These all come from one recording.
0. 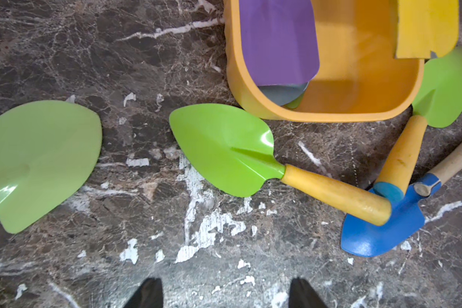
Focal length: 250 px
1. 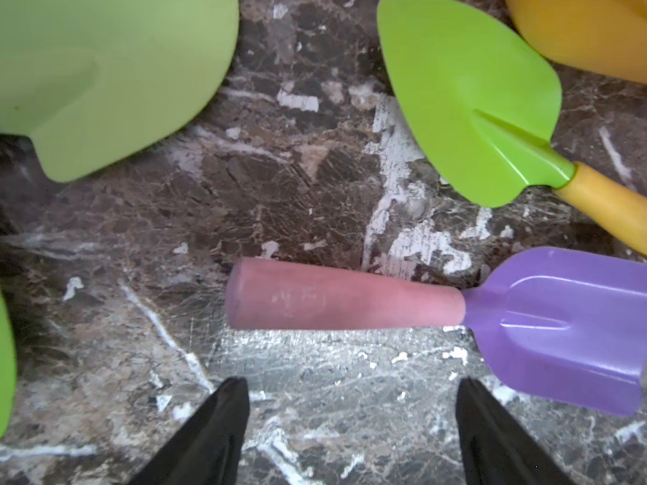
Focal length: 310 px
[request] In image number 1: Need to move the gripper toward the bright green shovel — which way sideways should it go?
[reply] right
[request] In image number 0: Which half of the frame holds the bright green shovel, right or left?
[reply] left
